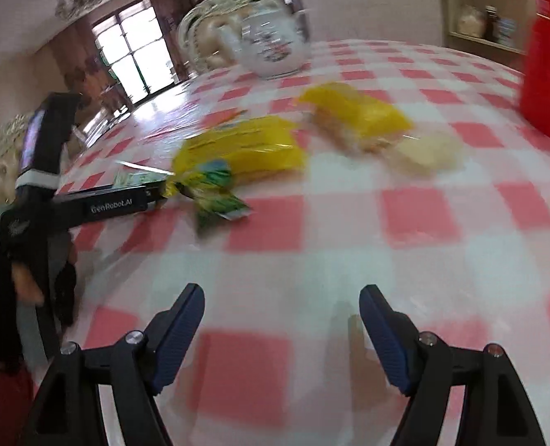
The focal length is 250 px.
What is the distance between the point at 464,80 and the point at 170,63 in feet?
15.902

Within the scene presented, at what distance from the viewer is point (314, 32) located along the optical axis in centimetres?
122.5

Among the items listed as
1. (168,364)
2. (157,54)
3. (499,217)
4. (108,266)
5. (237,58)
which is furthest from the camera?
(157,54)

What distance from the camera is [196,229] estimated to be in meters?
0.198

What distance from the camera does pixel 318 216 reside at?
177mm

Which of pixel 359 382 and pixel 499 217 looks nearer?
pixel 359 382

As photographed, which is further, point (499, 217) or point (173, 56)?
point (173, 56)

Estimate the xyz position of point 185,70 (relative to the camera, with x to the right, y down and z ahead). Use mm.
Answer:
(-1660, -2767, 3826)

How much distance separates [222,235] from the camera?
0.188 metres

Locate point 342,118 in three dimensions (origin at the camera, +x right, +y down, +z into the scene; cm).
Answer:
(6.1, -9.5, 21.0)

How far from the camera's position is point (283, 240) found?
17.1 cm

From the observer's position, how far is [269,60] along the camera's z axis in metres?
0.392

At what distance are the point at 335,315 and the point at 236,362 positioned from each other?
6.0 centimetres

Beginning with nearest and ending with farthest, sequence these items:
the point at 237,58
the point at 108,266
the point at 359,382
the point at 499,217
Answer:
the point at 359,382 < the point at 499,217 < the point at 108,266 < the point at 237,58

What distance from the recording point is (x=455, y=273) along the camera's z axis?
0.398 ft

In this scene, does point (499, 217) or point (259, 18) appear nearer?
point (499, 217)

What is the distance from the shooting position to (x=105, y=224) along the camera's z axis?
0.241 meters

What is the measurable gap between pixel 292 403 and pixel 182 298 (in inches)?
2.89

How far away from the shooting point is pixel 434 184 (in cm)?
17.0

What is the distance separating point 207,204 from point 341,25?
137.4 cm

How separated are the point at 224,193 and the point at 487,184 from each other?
0.218 metres

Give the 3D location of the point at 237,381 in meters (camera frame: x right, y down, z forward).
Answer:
(-0.021, 0.084, 0.114)

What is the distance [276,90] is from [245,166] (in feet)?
0.832
